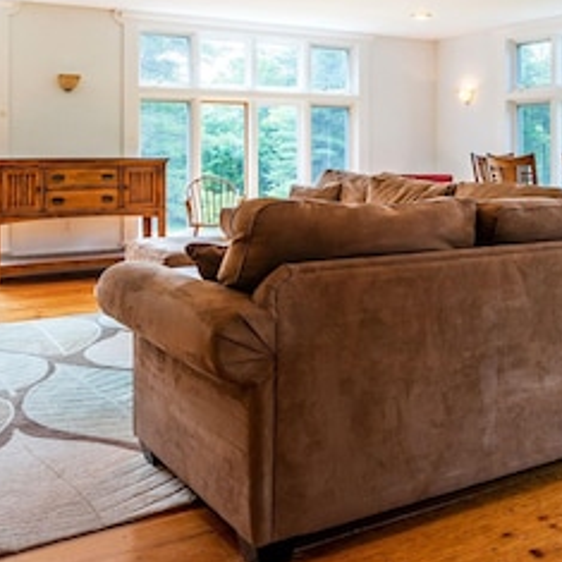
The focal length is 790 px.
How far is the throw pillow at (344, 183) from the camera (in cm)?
478.9
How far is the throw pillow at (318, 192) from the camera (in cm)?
494.1
